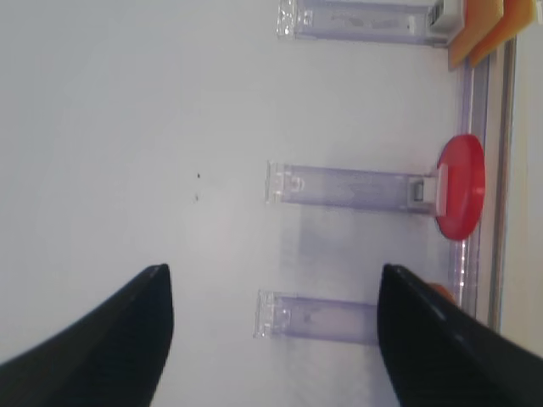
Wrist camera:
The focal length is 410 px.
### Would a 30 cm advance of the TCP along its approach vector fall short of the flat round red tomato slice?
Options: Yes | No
No

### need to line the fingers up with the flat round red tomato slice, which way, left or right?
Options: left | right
right

